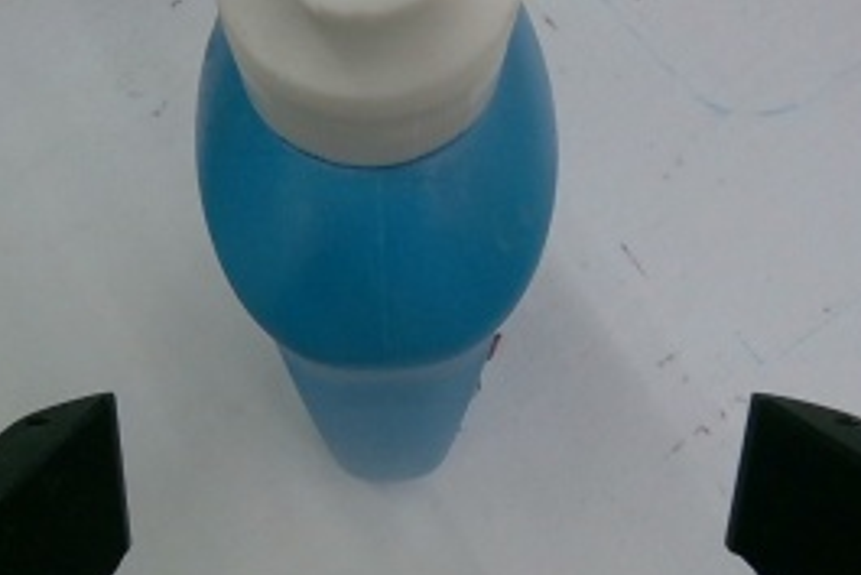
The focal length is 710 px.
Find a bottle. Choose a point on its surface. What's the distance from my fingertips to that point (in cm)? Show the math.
Where the fingertips would meet: at (418, 427), depth ≈ 11.2 cm
Bottle: at (375, 112), depth ≈ 7.4 cm
Forward = object depth − fingertip depth = 7.4 − 11.2 = -3.8 cm
Right of the fingertips ≈ -0.8 cm
Down from the fingertips ≈ -3.5 cm
Total distance = √(forward² + right² + down²) = √((-3.8)² + (-0.8)² + (-3.5)²) = 5.2 cm
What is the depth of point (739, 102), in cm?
27.5
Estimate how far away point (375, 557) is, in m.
0.24
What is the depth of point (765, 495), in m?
0.09
